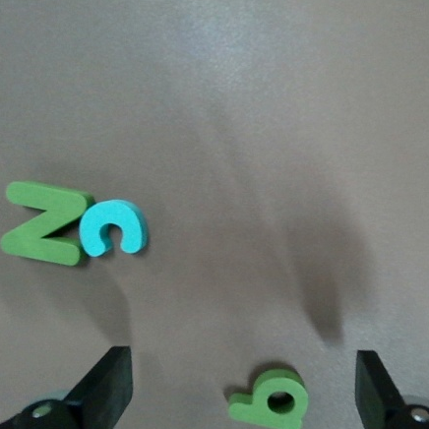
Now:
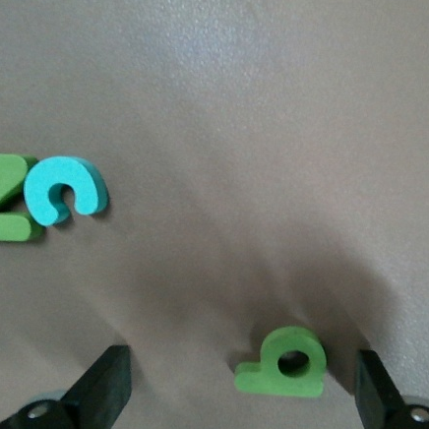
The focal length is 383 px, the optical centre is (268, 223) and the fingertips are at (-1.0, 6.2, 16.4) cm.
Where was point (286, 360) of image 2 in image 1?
[274, 398]
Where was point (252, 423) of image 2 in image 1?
out of view
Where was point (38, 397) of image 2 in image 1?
[42, 396]
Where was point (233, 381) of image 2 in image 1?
[227, 409]
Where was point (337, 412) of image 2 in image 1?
out of view
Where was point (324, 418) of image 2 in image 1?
out of view
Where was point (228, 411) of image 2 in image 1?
out of view
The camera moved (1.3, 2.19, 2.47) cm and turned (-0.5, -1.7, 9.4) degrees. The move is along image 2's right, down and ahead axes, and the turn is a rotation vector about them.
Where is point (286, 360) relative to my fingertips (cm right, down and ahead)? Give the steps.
In image 1: (274, 398)
Lens distortion: small
Without the rotation = (274, 398) rotated by (0.5, 1.7, -9.4) degrees = (313, 390)
Shift in y = 390 - 360 = 30 px
Pixels from centre = 390 - 223 = 167 px
Depth = (focal length * move down - pixels from centre * move ahead) / shift = (383 * 2.19 - 167 * 2.47) / 30 = (838.77 - 412.49) / 30 = 426.28 / 30 = 14.2 cm
Right of the camera = (x - centre x) * depth / focal length = (286 - 268) * 14.2 / 383 = 0.7 cm
Down from the camera = (y - centre y) * depth / focal length = (360 - 223) * 14.2 / 383 = 5.1 cm
From the fingertips = (right, down, depth) - fingertips = (0.7, 5.1, 14.2) - (-1.0, 6.2, 16.4) = (1.7, -1.1, -2.2) cm
If I closed now, would that point be between the fingertips? maybe
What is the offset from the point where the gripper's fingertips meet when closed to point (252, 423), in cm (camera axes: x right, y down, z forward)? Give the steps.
In image 1: out of view, so can't triangulate
Depth: about 14.8 cm
Right of the camera = (x - centre x) * depth / focal length = (252 - 268) * 14.8 / 383 = -0.6 cm
Down from the camera = (y - centre y) * depth / focal length = (423 - 223) * 14.8 / 383 = 7.7 cm
From the fingertips = (right, down, depth) - fingertips = (-0.6, 7.7, 14.8) - (-1.0, 6.2, 16.4) = (0.4, 1.5, -1.6) cm
If I closed now, would that point be between the fingertips? maybe
